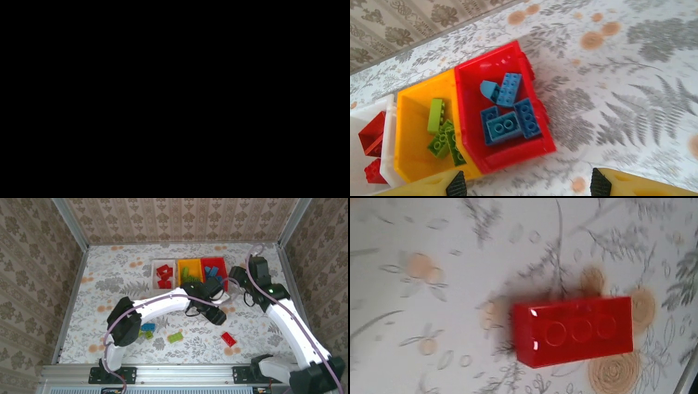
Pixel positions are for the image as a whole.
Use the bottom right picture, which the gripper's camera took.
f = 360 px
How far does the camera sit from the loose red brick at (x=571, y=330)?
19.0 cm
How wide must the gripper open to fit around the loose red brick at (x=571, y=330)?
3.3 cm
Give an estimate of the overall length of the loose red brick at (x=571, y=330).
6.8 cm
